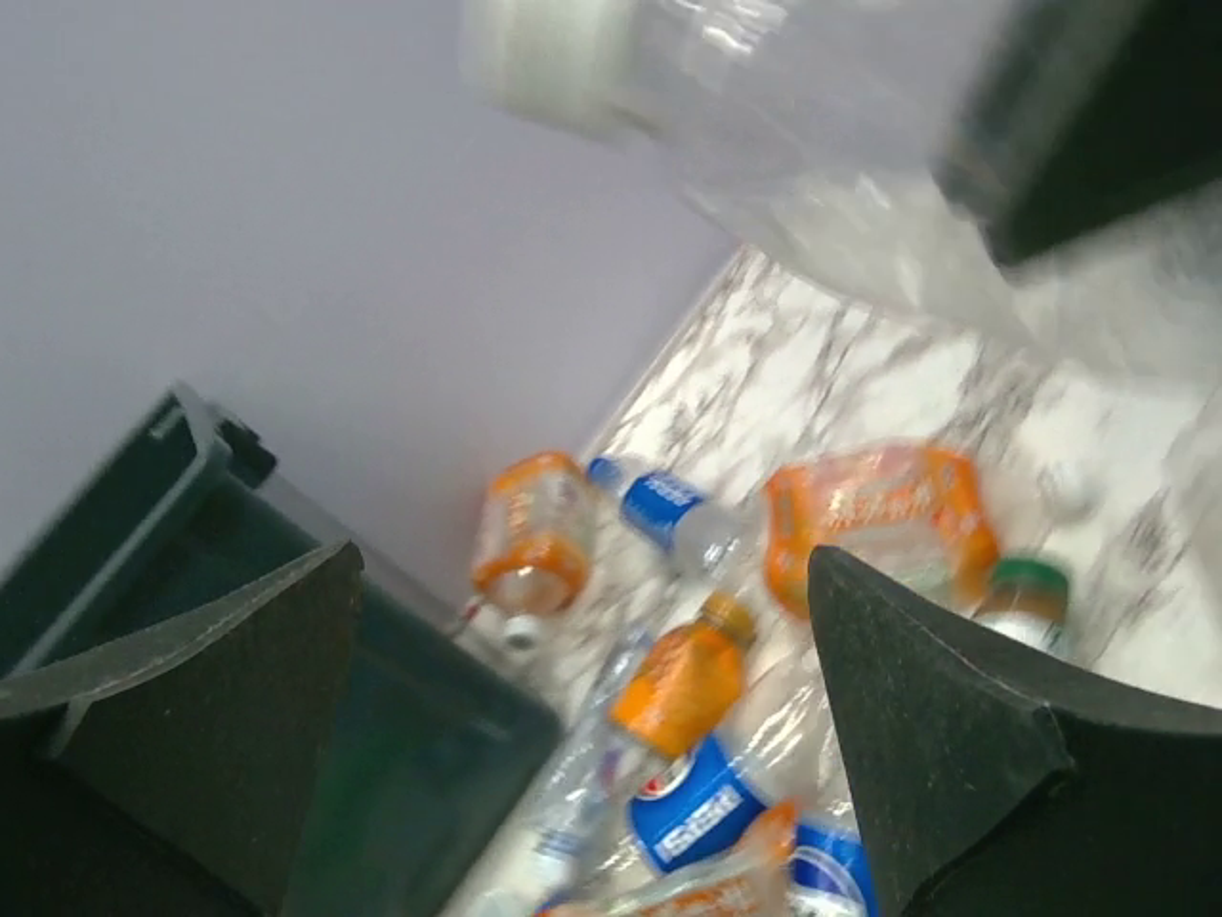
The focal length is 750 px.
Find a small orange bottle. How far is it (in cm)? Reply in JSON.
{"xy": [537, 526], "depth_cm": 65.9}
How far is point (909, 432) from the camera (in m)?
0.55
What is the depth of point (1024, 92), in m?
0.11
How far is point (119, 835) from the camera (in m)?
0.08
